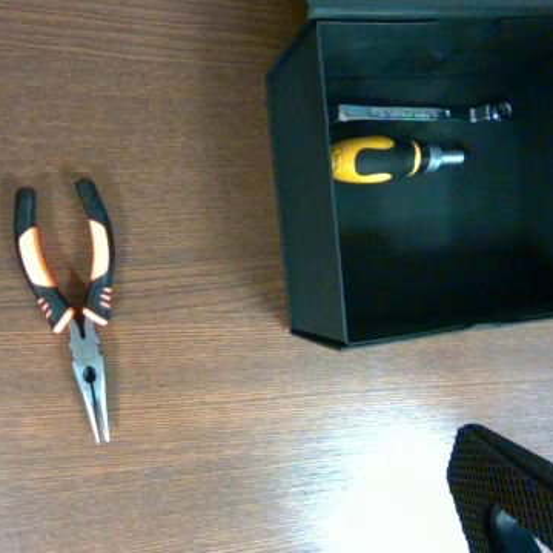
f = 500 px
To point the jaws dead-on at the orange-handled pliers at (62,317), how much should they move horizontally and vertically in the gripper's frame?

left 95mm, down 82mm

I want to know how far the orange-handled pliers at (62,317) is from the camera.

301mm

